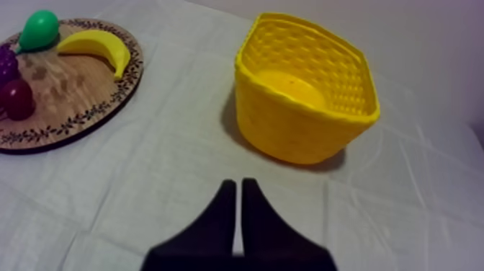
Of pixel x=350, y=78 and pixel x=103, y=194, pixel x=350, y=78 is higher.
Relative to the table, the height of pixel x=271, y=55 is 3.0 centimeters.
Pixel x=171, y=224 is 0.0 centimeters above the table.
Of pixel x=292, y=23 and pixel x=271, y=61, pixel x=271, y=61 is lower.
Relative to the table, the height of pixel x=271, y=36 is 6.4 centimeters.
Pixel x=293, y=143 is 4.3 centimeters above the table.
